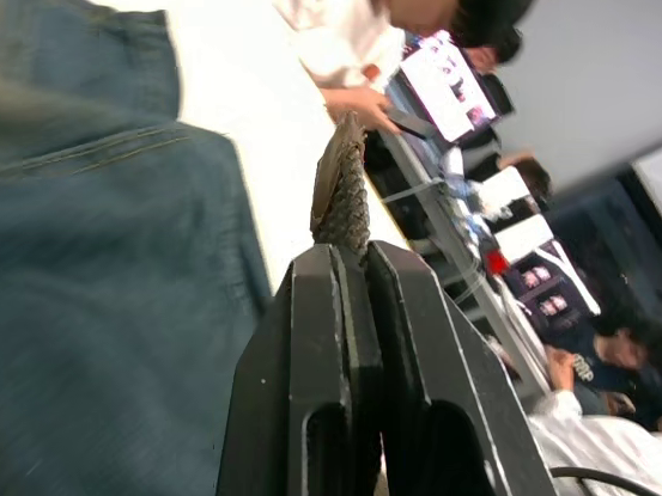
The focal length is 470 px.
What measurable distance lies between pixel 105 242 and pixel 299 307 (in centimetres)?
12.0

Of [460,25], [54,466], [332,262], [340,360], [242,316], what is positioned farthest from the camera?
[460,25]

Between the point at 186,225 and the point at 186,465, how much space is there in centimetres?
9.3

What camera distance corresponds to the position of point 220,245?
22.1cm

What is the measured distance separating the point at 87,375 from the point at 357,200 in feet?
0.33

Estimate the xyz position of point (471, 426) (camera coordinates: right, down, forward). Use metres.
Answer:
(0.016, 0.021, 0.056)

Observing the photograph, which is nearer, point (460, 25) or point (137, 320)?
point (137, 320)

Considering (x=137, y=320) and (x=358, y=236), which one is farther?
(x=137, y=320)

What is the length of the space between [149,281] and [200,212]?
0.152ft

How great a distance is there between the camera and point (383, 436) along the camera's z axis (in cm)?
6.6

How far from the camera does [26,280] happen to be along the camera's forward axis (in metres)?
0.13

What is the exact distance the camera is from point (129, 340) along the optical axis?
6.22 inches

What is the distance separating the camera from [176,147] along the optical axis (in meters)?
0.20

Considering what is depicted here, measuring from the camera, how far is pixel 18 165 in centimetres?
14.1

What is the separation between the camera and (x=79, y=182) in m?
0.16

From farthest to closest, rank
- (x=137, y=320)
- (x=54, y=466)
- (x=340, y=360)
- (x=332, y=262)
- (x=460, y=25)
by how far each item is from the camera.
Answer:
(x=460, y=25) → (x=137, y=320) → (x=54, y=466) → (x=332, y=262) → (x=340, y=360)

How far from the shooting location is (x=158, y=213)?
185 mm

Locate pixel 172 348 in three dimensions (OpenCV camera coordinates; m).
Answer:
(-0.058, 0.037, 0.173)

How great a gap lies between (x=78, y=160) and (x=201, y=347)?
8.3cm

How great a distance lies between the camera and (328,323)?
65 millimetres

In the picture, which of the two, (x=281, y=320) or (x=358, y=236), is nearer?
(x=281, y=320)

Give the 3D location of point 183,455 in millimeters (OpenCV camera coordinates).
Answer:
(-50, 70, 158)

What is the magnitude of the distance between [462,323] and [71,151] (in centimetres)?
14.7
